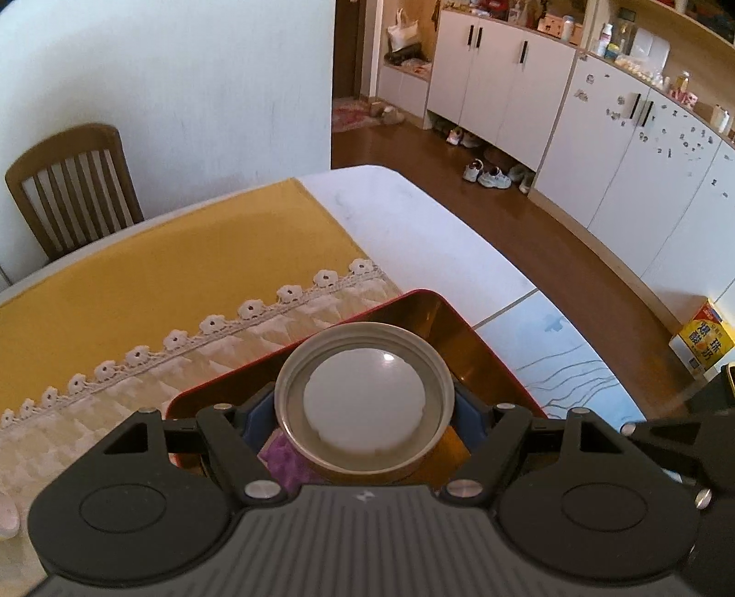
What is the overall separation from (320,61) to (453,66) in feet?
4.520

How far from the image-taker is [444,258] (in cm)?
33.7

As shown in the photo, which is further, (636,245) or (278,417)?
(636,245)

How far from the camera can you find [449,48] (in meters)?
1.711

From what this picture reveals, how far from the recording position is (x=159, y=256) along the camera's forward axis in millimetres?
305

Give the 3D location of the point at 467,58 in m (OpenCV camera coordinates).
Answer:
(0.646, -1.539, 1.648)

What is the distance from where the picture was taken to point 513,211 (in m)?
1.733

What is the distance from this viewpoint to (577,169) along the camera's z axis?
4.732ft

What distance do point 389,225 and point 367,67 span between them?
9.033ft

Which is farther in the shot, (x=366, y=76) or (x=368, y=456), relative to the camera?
(x=366, y=76)

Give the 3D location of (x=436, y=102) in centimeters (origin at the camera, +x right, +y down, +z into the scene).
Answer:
(51.2, -143.6, 206.6)

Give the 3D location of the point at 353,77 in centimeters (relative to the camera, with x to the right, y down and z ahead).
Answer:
(-8.6, -197.3, 248.0)

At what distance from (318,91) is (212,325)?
3.359 feet

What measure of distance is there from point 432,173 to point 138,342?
1.958 meters

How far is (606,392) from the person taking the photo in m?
0.247

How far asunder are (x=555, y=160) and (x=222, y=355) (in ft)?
6.300

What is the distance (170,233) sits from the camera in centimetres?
32.7

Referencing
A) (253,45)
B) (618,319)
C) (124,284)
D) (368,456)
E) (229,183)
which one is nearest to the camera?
(368,456)

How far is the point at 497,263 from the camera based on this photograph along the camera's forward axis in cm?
33.9

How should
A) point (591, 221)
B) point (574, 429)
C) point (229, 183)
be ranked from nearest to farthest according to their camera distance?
point (574, 429) < point (229, 183) < point (591, 221)

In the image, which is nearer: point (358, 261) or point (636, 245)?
point (358, 261)

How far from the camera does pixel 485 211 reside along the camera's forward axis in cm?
169.9

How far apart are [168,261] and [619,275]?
193.9 cm
